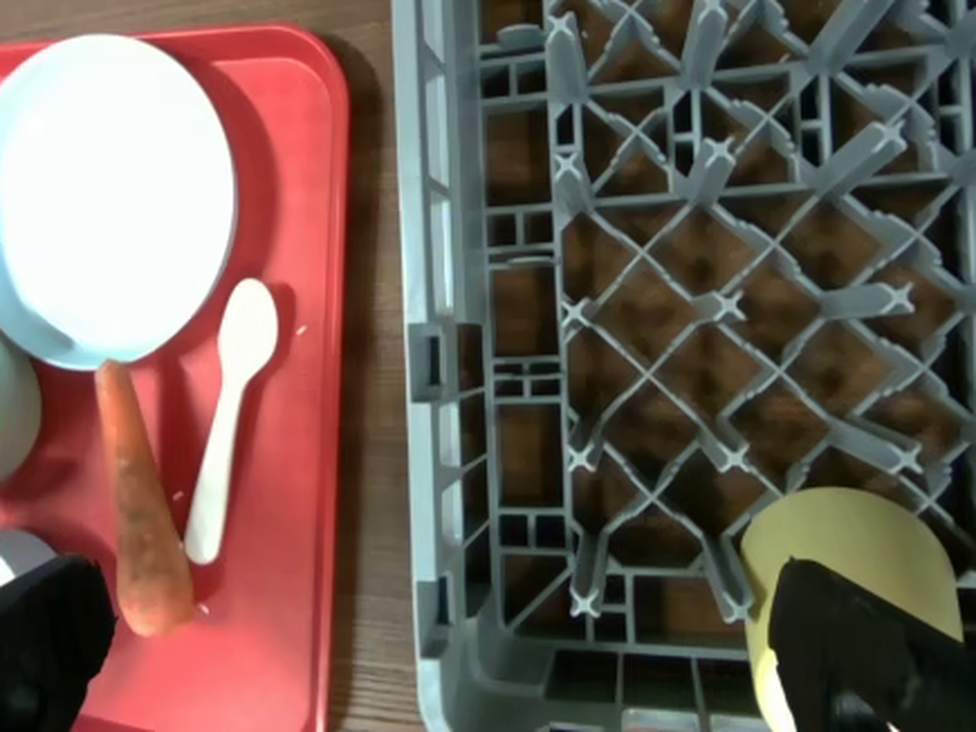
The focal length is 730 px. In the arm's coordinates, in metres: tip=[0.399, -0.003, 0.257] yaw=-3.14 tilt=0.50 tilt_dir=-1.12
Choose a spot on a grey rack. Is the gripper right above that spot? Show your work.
Grey rack: pixel (654, 124)
Where the gripper would land: (561, 413)
Error right in the picture ≈ 0.040 m
Error up in the picture ≈ 0.129 m
Picture right, in the arm's axes = (cos(yaw), sin(yaw)) = (cos(-3.14), sin(-3.14)) = (-1.000, -0.002)
Picture up, in the arm's axes = (-sin(yaw), cos(yaw)) = (0.002, -1.000)
Move = error right * picture right + error up * picture up = 0.040 * (-1.000, -0.002) + 0.129 * (0.002, -1.000) = (-0.040, -0.129) m
Goal = tip + move = (0.399, -0.003) + (-0.040, -0.129) = (0.359, -0.132) m
Distance to move = sqrt((-0.040)^2 + (-0.129)^2) = 0.135 m
Lined up (within 0.02 m)? 0.135 >= 0.02, so no
